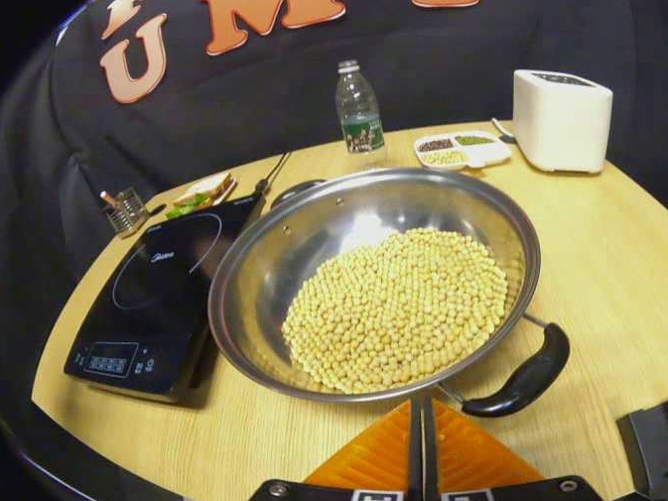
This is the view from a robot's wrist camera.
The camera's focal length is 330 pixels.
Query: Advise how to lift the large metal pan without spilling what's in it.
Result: Hold it firmly by its side handles and keep it level as you lift.
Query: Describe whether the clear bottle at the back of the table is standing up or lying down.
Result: The bottle is standing upright.
Query: how far the cooktop at pixel (153, 296) from point (243, 276)
Result: I'd say 0.158m.
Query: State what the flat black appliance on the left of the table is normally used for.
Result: Heating pans to cook food
